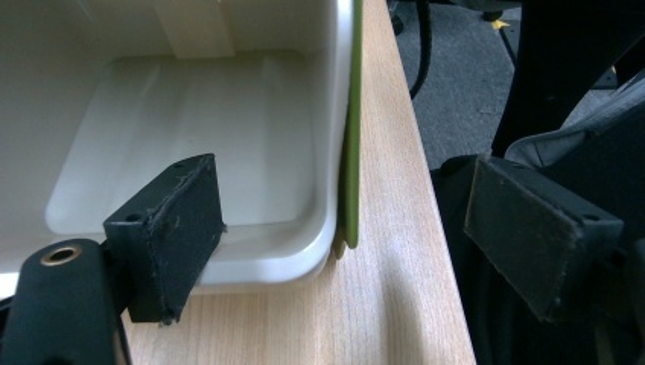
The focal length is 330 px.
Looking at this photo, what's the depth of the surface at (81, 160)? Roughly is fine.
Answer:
19 cm.
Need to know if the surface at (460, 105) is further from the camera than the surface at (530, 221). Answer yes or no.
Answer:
Yes.
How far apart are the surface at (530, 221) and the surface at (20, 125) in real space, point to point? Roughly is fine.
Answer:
23 cm.
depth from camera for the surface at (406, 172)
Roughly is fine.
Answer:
17 cm.
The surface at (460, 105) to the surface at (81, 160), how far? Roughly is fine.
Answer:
104 cm.
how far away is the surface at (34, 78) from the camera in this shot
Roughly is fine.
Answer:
18 cm.
